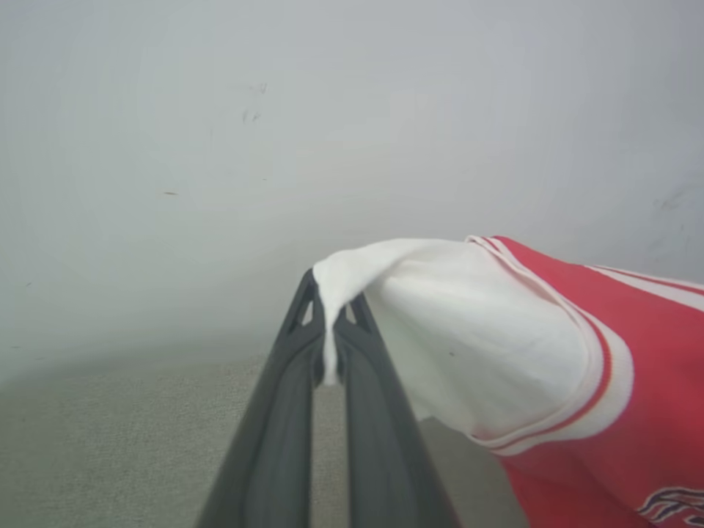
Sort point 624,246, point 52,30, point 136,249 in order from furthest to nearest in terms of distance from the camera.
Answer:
point 624,246, point 136,249, point 52,30

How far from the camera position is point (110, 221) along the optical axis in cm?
44.7

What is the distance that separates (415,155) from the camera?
47.9 cm

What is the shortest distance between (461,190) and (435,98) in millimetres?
136

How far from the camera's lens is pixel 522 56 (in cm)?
43.9

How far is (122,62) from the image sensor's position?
363 mm

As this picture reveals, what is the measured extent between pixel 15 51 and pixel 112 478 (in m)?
0.43

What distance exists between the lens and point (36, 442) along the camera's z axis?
1.018ft

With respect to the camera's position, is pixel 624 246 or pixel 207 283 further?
pixel 624 246

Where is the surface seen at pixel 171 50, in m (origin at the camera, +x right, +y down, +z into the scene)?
(-0.195, -0.231, 0.366)

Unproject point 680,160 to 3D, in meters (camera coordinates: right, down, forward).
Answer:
(0.531, -0.166, 0.565)

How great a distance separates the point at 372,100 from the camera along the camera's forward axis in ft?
1.42

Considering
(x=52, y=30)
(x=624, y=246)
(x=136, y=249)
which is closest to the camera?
(x=52, y=30)

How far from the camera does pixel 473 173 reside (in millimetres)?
509

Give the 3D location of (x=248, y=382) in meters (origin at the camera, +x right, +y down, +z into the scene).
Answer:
(-0.113, 0.130, 0.392)

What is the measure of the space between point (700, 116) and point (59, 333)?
1.04 metres

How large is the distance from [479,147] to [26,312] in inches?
27.09

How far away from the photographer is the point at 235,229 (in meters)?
0.49

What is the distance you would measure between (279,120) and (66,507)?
422mm

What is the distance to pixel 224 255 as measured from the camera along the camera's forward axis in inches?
19.74

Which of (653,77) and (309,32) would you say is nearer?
(309,32)

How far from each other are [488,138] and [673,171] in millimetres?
353
